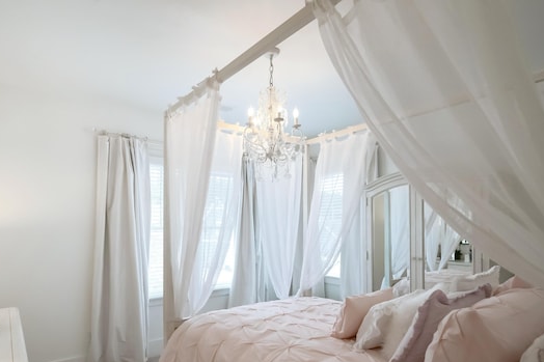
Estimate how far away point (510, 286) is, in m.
1.573
